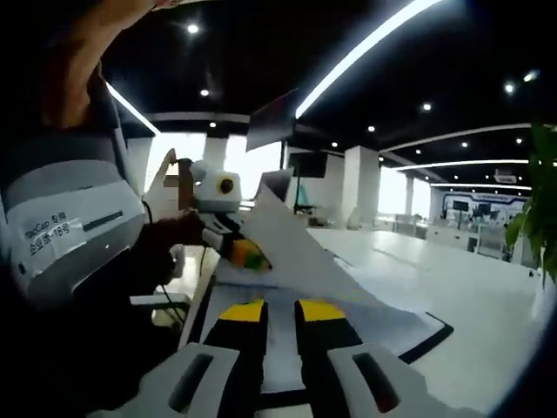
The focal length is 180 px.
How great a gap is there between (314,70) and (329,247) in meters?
2.81

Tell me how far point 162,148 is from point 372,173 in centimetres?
587.9

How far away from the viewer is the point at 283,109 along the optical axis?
1.10 metres

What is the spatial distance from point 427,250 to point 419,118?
11.658ft

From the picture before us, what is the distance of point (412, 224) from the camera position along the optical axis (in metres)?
2.63

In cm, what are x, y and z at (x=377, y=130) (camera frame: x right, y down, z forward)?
(227.7, -200.3, 361.5)

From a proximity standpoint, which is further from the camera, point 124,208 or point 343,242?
point 343,242

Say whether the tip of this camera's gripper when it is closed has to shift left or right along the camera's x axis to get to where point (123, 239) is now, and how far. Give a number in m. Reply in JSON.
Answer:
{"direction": "left", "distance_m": 0.160}

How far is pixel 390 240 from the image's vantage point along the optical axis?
859mm

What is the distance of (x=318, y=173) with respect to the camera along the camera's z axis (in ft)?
7.42

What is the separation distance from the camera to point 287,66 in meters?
2.15

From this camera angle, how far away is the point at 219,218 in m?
0.28

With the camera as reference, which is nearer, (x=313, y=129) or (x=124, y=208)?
(x=124, y=208)

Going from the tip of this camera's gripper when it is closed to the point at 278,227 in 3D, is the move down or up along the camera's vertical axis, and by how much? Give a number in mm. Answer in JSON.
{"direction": "up", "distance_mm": 40}

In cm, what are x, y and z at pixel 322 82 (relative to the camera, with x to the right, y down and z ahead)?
(56.5, -181.4, 200.6)

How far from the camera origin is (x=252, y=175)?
472.9 cm

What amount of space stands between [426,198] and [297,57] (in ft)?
20.87

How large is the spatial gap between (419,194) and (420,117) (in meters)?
3.68

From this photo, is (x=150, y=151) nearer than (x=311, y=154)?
No

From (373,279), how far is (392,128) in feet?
14.31

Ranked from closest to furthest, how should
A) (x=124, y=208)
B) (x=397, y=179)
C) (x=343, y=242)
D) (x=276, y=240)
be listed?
(x=124, y=208) < (x=276, y=240) < (x=343, y=242) < (x=397, y=179)

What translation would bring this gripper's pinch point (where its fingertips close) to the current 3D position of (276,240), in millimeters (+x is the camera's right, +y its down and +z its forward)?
(-17, -25, 86)

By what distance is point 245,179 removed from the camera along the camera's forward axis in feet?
15.42

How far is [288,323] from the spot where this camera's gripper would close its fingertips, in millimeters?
100

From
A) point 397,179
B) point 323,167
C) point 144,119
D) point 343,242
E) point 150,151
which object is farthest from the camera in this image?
point 397,179

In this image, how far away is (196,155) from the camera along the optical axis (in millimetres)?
4418

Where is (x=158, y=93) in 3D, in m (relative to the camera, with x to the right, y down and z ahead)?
(-2.551, -2.525, 2.575)
